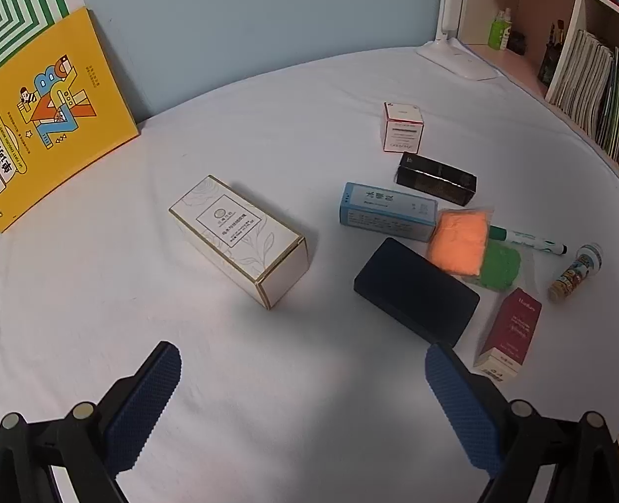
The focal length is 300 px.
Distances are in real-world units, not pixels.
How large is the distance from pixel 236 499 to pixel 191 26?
0.559 meters

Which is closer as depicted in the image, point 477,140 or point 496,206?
point 496,206

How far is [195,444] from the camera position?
0.180 m

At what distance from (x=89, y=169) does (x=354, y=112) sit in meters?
0.393

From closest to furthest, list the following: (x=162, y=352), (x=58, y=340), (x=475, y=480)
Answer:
(x=162, y=352)
(x=475, y=480)
(x=58, y=340)

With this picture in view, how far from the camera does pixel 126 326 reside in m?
0.232

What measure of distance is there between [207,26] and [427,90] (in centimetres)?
34.9

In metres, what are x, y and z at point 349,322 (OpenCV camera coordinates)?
(0.031, 0.053, 0.226)

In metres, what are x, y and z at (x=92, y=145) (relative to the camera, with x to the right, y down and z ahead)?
(-0.323, -0.164, 0.354)

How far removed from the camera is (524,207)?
10.82 inches

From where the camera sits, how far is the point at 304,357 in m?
0.214

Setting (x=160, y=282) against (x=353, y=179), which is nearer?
(x=160, y=282)

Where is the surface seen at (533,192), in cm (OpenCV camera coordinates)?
(26.6, -7.4, 28.6)

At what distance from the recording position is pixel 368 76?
424mm

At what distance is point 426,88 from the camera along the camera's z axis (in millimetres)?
404

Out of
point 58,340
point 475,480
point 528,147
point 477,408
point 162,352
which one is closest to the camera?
point 477,408

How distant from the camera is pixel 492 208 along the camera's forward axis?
0.275 m

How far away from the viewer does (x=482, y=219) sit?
0.229 m

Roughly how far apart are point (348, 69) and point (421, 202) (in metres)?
0.325

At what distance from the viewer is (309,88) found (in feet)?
1.335

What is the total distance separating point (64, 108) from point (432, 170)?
1.613 feet

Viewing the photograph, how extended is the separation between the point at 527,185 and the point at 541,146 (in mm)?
115

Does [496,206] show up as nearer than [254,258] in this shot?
No
